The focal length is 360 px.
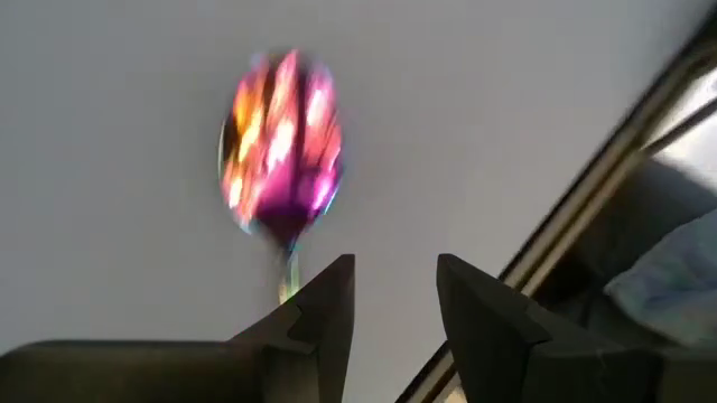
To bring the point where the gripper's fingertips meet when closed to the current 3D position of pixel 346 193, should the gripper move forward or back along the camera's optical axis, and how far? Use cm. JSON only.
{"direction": "forward", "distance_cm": 4.6}

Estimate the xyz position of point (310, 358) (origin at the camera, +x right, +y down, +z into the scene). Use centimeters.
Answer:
(-0.8, 2.3, 5.4)

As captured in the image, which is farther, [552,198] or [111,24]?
[552,198]

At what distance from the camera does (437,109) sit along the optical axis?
0.524 ft

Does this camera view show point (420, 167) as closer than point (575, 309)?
Yes

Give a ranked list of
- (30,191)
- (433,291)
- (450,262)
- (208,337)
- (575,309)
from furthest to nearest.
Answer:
(575,309), (433,291), (208,337), (30,191), (450,262)

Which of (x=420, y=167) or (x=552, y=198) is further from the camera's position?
(x=552, y=198)

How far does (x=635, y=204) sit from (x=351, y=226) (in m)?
0.17

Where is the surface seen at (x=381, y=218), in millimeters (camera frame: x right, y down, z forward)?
(9, 6, 164)

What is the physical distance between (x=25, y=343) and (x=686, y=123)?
32.7 centimetres

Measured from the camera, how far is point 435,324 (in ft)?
0.61

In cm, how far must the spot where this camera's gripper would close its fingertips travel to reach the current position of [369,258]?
5.7

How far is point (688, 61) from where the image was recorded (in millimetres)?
195

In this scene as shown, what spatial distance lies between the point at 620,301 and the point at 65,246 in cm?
28.4

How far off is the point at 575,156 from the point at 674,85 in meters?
0.07

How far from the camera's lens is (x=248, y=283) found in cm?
15.2

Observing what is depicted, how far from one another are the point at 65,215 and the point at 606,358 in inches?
6.25

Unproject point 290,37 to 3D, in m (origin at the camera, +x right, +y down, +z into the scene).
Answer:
(-0.027, -0.063, 0.136)

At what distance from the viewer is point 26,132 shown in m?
0.12

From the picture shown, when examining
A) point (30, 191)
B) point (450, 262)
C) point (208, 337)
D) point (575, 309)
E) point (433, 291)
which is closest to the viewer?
point (450, 262)

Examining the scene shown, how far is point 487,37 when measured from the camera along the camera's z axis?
0.16m

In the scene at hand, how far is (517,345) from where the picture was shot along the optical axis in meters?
0.06

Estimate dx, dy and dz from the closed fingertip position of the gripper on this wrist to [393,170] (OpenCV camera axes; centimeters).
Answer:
(0.4, -3.4, 5.1)

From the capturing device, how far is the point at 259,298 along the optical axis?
0.15 metres

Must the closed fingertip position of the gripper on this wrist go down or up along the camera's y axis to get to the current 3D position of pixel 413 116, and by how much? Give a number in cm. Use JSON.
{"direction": "up", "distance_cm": 5.7}

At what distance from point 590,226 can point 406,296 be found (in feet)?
0.37

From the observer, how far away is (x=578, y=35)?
0.567ft
